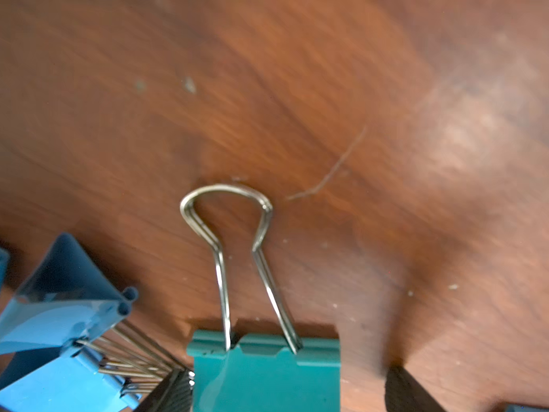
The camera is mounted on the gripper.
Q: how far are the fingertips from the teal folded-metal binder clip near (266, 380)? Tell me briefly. Measured from the fingertips, the teal folded-metal binder clip near (266, 380) is 0.014 m away.
